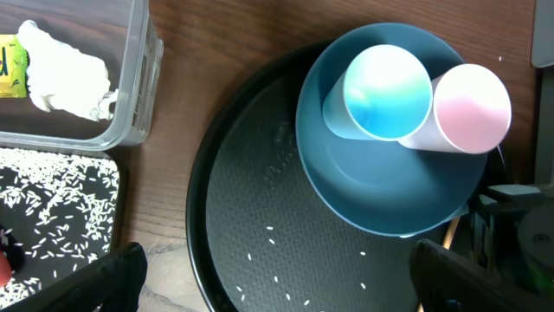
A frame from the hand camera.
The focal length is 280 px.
For the round black tray at (256,207) and the dark-blue plate at (395,189), the object farther from the fingertips of the gripper is the dark-blue plate.
With respect to the light-blue cup at (377,103), the white tissue is positioned to the left in the frame.
Which way the light-blue cup at (377,103) moves to reach the pink cup at (466,126), left or right in the image: right.
